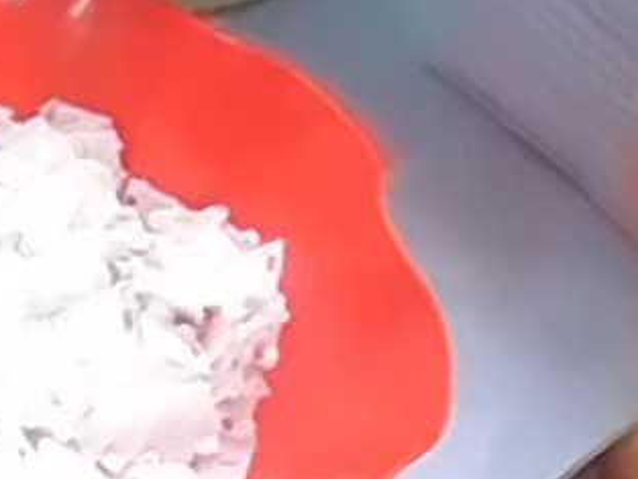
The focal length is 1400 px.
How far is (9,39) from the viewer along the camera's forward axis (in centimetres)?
39.7

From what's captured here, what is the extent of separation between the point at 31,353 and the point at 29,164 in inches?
2.11

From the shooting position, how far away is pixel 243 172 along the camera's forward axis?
39.7cm

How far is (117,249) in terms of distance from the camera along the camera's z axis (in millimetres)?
387

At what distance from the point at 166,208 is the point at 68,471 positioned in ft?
0.261

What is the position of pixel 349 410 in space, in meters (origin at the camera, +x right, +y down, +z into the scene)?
(0.008, 0.046, 0.373)

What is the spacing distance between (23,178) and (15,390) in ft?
0.195

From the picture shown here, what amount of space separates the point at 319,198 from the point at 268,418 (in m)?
0.062

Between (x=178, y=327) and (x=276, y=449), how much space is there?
47 millimetres

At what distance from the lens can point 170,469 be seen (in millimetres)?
376

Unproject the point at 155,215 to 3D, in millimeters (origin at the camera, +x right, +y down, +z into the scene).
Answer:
(-47, -7, 398)

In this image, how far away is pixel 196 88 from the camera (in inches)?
15.54

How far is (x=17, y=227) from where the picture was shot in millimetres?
382

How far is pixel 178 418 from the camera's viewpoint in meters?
0.377

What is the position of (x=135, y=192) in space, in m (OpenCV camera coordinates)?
(-0.053, -0.013, 0.403)

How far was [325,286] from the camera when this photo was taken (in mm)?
389

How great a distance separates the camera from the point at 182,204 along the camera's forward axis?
40.0cm

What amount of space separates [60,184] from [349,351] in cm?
9.2
